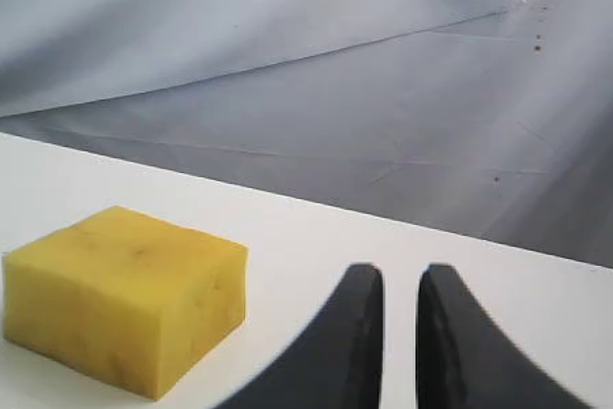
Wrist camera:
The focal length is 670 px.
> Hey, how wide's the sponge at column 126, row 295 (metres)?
0.149m
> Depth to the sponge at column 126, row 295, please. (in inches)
15.8in
